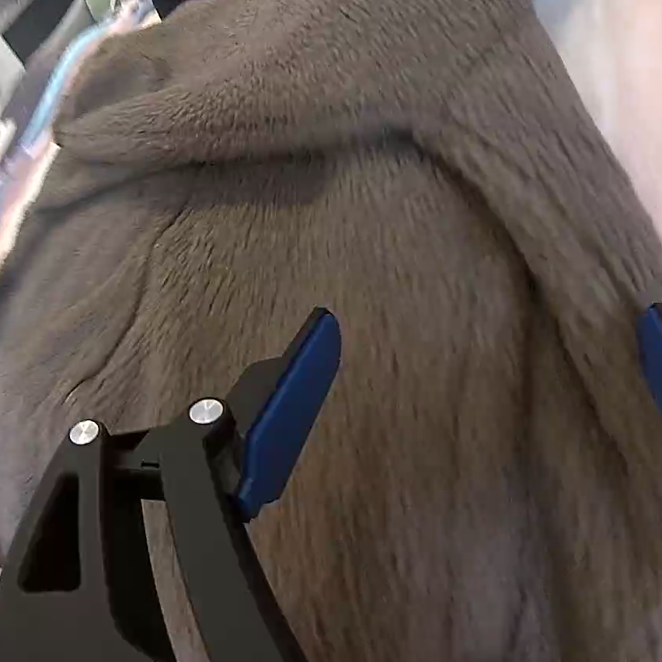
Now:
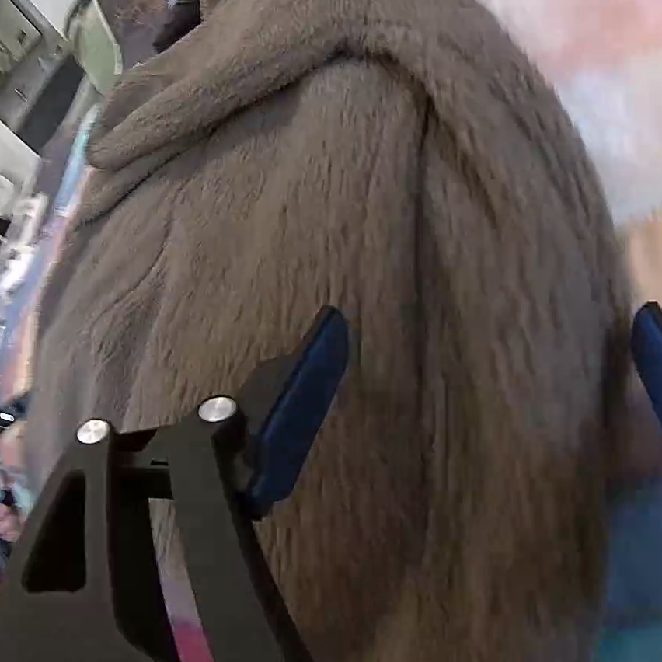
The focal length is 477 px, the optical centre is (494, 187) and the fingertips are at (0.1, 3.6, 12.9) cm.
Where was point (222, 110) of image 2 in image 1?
[224, 155]
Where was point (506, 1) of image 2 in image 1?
[619, 125]
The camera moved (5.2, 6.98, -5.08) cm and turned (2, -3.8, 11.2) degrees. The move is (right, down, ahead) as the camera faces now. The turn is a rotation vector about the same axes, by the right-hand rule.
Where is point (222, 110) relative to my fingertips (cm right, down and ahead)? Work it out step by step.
In image 1: (224, 155)
Lens distortion: too large to triangulate
Estimated depth ≈ 25.5 cm
Right of the camera ≈ -16.6 cm
Down from the camera ≈ -4.7 cm
From the fingertips = (right, down, depth) − fingertips = (-16.6, -4.7, 25.5) − (0.1, 3.6, 12.9) = (-16.7, -8.3, 12.6) cm
Between the fingers? no
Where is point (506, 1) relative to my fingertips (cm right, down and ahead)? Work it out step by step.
In image 1: (619, 125)
Lens distortion: small
Corrected for the turn = (619, 125) rotated by (-2, 3.8, -11.2) degrees = (639, 114)
Parallax in x = 639 − 506 = 133 px
Pixels from centre = 639 − 494 = 145 px
Depth = (focal length × move right − pixels from centre × move ahead) ÷ parallax = (477 × 5.2 − 145 × (-5.08)) ÷ 133 = (2480.4 − (-736.6)) ÷ 133 = 3217 ÷ 133 = 24.2 cm
Right of the camera ≈ 0.6 cm
Down from the camera ≈ -9.9 cm
From the fingertips = (right, down, depth) − fingertips = (0.6, -9.9, 24.2) − (0.1, 3.6, 12.9) = (0.5, -13.5, 11.3) cm
Between the fingers? no
